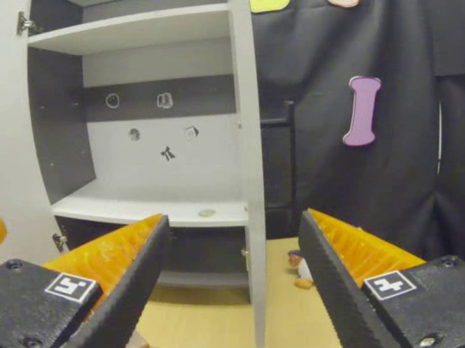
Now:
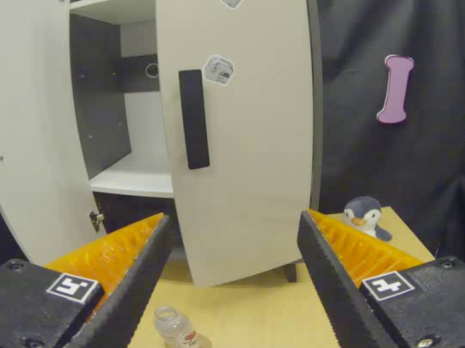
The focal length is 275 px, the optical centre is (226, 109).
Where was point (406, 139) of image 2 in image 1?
[376, 160]
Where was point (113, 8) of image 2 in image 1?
[71, 40]
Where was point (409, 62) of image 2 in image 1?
[375, 82]
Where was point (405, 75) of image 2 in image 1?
[371, 96]
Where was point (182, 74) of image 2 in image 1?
moved
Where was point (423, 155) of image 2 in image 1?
[395, 175]
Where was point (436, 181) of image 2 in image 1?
[410, 200]
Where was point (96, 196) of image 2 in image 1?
[59, 220]
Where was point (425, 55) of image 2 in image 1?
[393, 74]
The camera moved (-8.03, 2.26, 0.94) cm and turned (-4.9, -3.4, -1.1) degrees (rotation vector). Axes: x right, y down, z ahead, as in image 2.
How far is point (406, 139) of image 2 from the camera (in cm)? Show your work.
In image 1: (376, 160)
Lens distortion: too large to triangulate
Depth ≈ 92.8 cm
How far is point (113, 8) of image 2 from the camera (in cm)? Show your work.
In image 1: (71, 40)
Lens distortion: too large to triangulate
Depth ≈ 54.0 cm
